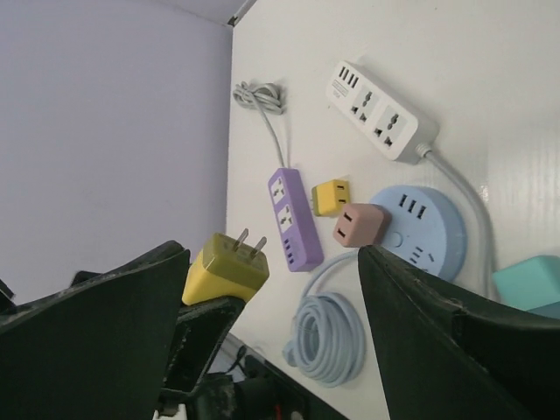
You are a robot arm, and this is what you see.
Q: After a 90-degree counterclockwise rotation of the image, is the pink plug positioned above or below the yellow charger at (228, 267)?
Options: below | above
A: above
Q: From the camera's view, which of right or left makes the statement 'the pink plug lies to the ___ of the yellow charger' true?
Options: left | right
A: right
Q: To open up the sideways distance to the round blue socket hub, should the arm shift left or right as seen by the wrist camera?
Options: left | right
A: left
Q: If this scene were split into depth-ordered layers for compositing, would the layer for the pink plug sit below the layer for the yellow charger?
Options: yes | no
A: yes
